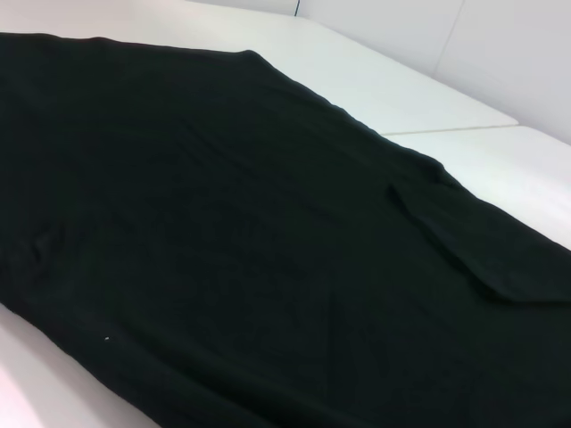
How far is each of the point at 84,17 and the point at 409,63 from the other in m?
0.66

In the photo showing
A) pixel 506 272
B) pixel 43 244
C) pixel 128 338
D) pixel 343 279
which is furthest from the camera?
pixel 506 272

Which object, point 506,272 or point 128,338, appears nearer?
point 128,338

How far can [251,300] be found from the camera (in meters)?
0.34

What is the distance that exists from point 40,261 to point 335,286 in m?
0.19

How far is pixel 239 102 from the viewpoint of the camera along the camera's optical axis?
0.65 m

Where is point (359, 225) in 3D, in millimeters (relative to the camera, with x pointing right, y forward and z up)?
(68, 462, -7)

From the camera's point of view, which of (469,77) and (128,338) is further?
(469,77)

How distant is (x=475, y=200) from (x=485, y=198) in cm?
3.4

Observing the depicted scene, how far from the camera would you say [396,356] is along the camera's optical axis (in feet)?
1.08

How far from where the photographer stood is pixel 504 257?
1.582ft

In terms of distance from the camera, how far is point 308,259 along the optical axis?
0.40 metres

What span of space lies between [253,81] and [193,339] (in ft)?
1.64

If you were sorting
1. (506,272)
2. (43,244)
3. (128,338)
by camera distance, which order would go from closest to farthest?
1. (128,338)
2. (43,244)
3. (506,272)

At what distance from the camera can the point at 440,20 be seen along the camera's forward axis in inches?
42.32

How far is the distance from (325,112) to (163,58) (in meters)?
0.22

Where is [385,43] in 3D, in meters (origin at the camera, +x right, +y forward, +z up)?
(0.228, 1.170, 0.373)

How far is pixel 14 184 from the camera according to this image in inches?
14.81

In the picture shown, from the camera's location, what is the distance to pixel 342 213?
472mm

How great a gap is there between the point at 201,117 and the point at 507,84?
673mm

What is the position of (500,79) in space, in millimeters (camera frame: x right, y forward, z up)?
(408, 1011, 254)

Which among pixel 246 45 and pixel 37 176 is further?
pixel 246 45

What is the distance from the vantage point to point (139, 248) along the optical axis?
0.35 metres
